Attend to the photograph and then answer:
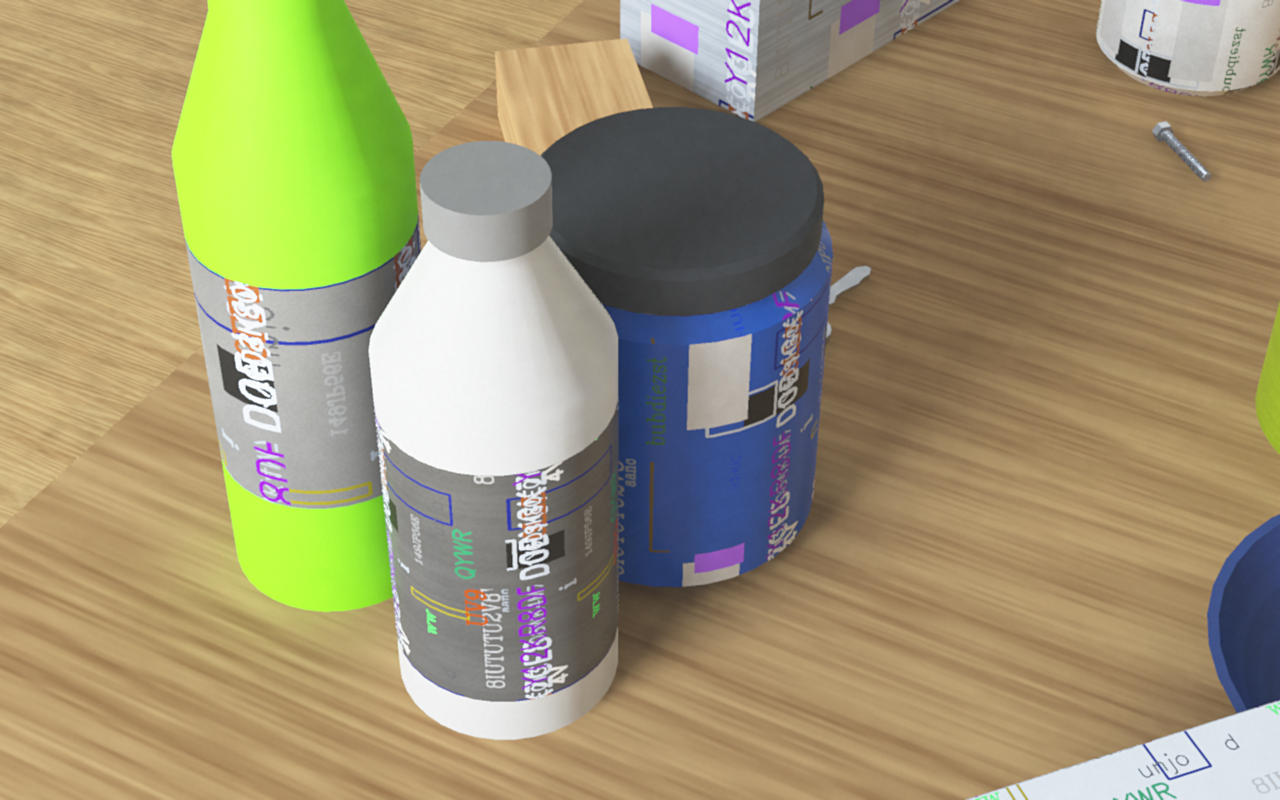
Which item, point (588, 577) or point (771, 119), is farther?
point (771, 119)

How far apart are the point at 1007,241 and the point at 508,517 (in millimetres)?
289

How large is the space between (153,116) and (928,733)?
1.684 m

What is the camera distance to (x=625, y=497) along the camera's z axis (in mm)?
576

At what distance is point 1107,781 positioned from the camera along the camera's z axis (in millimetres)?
461

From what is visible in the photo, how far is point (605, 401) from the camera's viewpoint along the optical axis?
506 millimetres

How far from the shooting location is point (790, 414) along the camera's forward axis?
573mm

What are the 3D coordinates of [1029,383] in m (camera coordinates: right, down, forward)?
(0.125, -0.005, 0.674)

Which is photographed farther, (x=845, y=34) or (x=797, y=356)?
(x=845, y=34)

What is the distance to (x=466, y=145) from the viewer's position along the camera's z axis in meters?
0.489

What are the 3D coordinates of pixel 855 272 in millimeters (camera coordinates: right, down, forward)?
(73, -43, 715)

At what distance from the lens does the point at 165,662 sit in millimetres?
581

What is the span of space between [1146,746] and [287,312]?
0.231 meters

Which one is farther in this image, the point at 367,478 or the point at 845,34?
the point at 845,34

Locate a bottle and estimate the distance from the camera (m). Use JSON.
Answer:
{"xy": [498, 456], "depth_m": 0.494}

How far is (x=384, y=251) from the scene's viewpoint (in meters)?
0.527

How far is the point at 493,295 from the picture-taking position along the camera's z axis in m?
0.482

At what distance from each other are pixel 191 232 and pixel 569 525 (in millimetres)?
120
